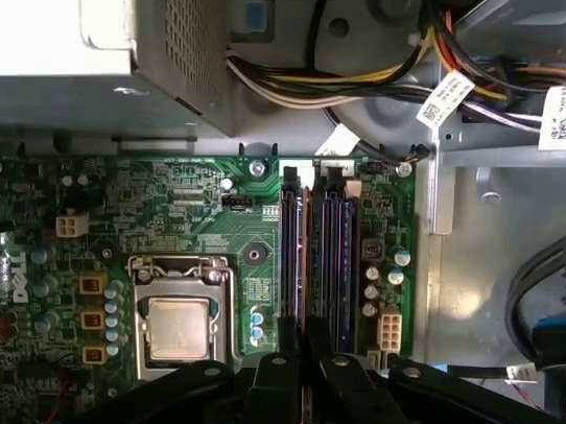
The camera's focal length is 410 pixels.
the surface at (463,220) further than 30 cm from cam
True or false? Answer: False
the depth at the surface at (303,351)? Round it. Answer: Roughly 14 cm
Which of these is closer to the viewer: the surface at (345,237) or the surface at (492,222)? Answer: The surface at (345,237)
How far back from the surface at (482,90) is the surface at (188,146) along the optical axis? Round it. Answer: Roughly 3 cm
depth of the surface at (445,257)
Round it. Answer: Roughly 23 cm
